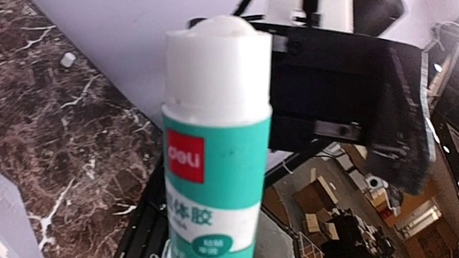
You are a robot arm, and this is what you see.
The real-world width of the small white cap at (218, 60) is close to 21 millimeters.
